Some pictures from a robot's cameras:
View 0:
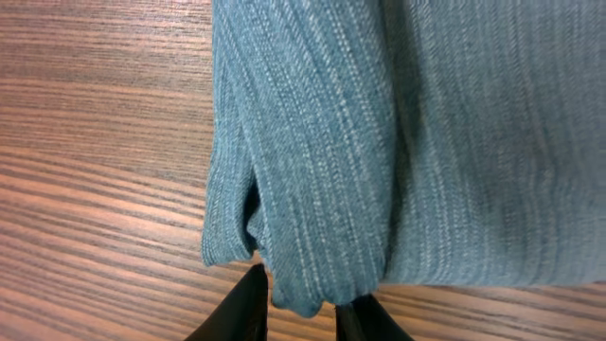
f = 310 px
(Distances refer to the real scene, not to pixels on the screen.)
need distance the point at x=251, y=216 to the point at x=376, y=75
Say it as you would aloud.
five centimetres
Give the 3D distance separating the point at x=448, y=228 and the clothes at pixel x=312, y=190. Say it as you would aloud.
five centimetres
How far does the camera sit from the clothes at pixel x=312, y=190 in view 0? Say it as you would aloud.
eight centimetres
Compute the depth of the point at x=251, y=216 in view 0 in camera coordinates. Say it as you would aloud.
nine centimetres
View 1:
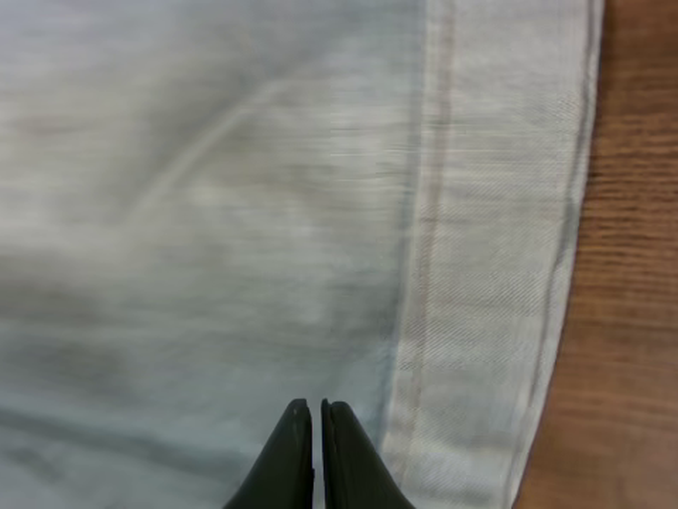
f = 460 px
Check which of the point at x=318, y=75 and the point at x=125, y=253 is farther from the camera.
the point at x=125, y=253
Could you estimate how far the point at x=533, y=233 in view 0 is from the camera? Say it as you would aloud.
ten centimetres
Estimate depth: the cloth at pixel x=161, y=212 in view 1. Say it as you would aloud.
fourteen centimetres
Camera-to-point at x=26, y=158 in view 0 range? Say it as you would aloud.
fifteen centimetres
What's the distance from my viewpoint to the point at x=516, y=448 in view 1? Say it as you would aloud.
twelve centimetres
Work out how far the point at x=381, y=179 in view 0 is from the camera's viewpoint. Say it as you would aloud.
eight centimetres
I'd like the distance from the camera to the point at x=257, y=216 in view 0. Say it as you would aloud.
nine centimetres
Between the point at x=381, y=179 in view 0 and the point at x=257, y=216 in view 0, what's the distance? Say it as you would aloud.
four centimetres
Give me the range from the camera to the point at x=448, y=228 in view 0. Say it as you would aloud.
nine centimetres
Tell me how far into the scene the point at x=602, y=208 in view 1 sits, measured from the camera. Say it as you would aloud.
ten centimetres
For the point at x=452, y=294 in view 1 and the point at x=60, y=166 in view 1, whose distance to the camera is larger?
the point at x=60, y=166 in view 1
